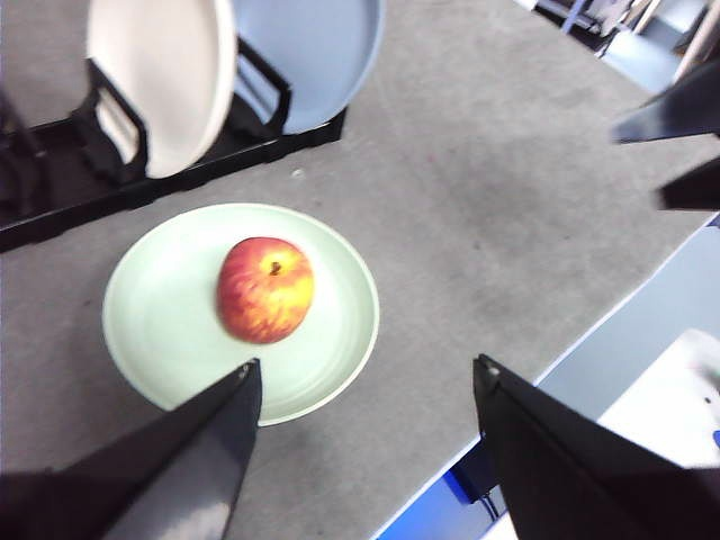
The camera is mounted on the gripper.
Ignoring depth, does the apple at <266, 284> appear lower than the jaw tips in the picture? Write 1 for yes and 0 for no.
0
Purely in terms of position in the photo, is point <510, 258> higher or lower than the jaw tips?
higher
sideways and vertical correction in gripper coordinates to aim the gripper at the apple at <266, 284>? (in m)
left: 0.071 m, down: 0.062 m
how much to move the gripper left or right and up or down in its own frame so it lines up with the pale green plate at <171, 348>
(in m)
left: 0.144 m, down: 0.112 m
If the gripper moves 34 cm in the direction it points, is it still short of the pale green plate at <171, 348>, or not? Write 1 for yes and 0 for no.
0
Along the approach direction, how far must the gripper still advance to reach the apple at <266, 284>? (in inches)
8.5 in
